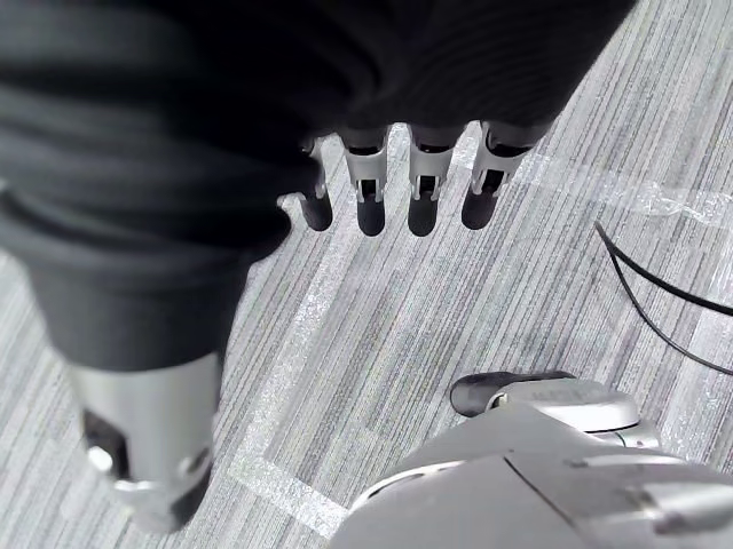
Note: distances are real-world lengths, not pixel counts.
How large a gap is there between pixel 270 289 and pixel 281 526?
1.293ft

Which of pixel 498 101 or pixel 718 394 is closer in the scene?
pixel 498 101

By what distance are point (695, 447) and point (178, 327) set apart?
2.192 feet

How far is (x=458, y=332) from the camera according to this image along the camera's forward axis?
1.818ft

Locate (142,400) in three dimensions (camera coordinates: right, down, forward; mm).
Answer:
(-38, 20, 61)

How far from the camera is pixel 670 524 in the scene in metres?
0.122

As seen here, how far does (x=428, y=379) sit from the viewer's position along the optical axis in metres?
0.552

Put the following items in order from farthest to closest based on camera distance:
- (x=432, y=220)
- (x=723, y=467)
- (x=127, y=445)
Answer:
(x=723, y=467), (x=432, y=220), (x=127, y=445)

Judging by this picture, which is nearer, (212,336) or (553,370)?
(212,336)

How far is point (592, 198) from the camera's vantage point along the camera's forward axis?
54.6 cm

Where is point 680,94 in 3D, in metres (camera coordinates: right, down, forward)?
(0.519, -0.311, 0.542)

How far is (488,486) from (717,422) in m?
0.538

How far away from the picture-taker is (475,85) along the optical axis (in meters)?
0.076

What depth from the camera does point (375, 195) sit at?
169 millimetres

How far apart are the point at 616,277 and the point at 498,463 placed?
0.484 m

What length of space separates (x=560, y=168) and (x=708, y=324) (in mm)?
309

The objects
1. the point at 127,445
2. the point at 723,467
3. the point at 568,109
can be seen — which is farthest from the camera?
the point at 568,109

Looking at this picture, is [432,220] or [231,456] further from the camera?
[231,456]

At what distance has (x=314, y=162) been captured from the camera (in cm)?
6.6

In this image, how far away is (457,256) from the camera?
576 millimetres

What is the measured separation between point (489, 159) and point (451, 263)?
459mm

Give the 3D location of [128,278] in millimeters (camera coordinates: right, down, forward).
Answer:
(-35, -1, 53)

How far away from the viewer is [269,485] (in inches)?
22.67
